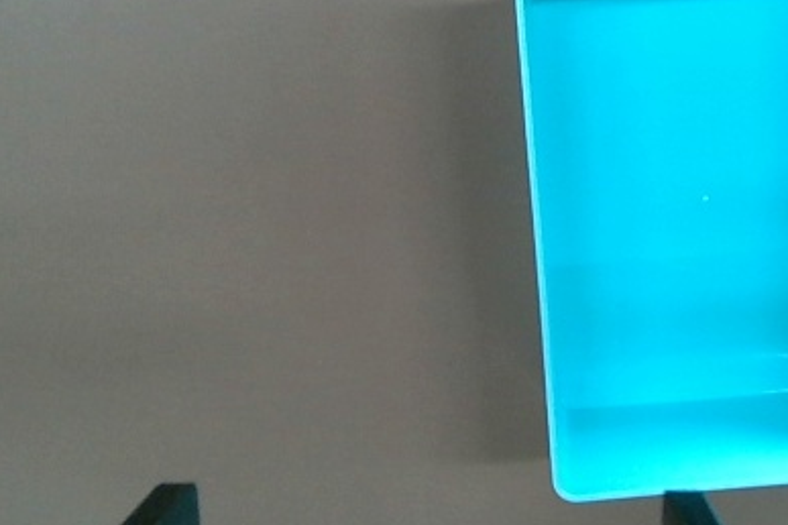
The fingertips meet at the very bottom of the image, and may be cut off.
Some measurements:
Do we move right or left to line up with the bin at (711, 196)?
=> right
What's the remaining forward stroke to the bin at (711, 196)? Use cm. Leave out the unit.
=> 38.7
